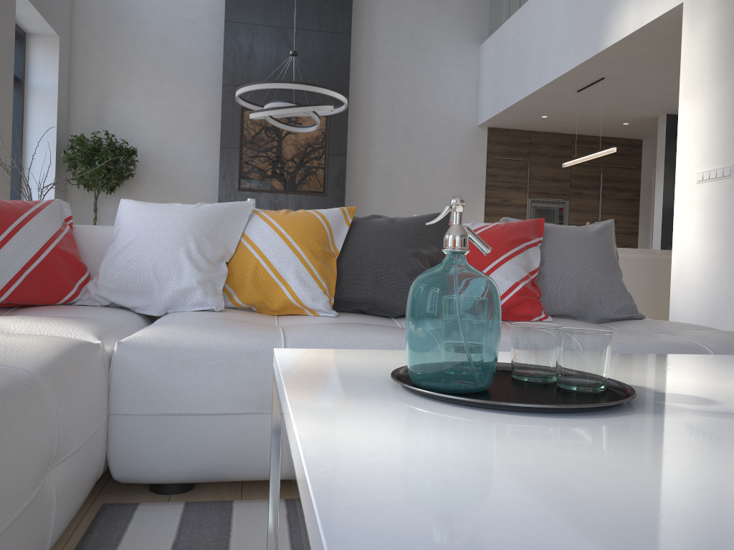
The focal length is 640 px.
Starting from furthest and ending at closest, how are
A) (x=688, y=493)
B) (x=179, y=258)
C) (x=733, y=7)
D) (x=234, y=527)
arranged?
(x=733, y=7), (x=179, y=258), (x=234, y=527), (x=688, y=493)

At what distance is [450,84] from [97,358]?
7.50 meters

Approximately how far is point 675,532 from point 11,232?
2121mm

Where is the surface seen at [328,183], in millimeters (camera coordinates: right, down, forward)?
(-463, -1103, 7673)

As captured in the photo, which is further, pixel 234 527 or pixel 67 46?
pixel 67 46

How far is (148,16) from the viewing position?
24.8 feet

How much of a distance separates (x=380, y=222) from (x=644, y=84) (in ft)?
16.3

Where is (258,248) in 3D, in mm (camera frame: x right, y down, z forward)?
(-381, -94, 2230)

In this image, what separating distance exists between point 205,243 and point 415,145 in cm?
630

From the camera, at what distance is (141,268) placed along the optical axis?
2137mm

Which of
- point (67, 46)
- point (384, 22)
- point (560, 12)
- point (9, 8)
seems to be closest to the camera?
point (9, 8)

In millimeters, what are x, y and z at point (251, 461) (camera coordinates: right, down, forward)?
(-288, 465, 1584)

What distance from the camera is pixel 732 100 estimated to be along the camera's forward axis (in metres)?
3.86

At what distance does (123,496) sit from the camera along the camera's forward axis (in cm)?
161

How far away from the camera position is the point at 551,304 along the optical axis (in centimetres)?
244

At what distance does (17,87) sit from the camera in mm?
6867

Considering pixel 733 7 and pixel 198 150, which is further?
pixel 198 150

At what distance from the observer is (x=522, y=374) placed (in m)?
0.94

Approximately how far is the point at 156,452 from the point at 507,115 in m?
6.96

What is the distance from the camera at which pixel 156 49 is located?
7596 mm

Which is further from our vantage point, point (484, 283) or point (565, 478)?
point (484, 283)

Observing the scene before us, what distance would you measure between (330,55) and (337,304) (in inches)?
238

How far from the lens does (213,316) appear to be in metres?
1.98
